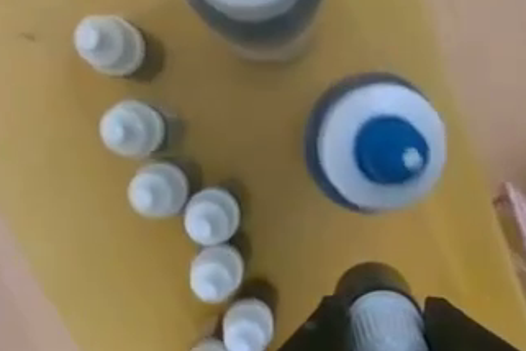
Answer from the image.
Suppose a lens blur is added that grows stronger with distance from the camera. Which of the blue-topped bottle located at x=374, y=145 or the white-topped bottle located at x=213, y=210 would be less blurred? The blue-topped bottle.
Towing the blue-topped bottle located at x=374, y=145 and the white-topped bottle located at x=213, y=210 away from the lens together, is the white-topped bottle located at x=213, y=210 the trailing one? No.
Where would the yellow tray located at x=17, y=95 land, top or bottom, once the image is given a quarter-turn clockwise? Top.
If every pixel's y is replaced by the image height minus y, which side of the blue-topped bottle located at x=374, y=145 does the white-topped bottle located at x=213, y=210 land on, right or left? Left.
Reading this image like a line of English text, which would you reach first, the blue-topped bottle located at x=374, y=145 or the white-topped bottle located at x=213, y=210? The white-topped bottle.
